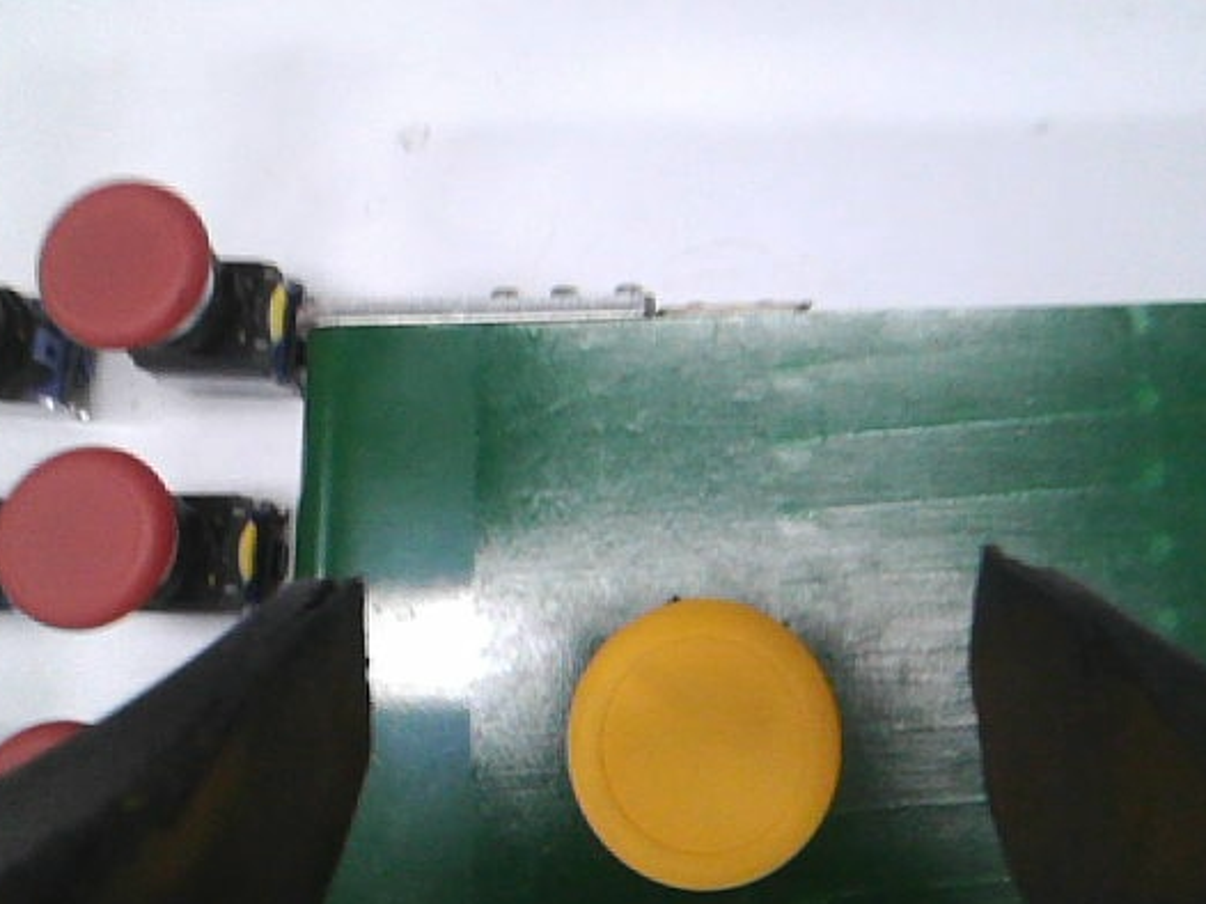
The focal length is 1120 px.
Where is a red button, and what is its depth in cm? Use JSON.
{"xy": [83, 542], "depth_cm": 23.6}
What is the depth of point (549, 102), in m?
0.33
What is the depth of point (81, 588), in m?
0.23
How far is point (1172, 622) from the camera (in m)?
0.23
